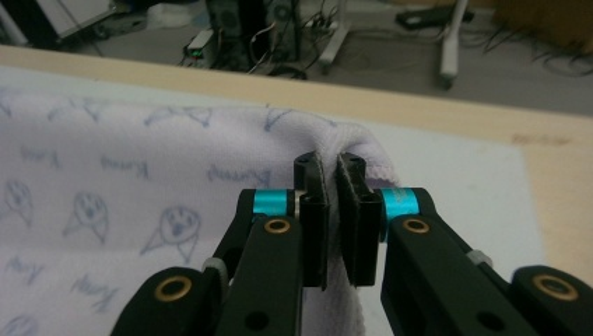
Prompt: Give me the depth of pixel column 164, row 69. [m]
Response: 0.36 m.

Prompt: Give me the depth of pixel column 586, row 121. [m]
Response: 0.26 m.

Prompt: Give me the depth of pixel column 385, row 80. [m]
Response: 1.45 m.

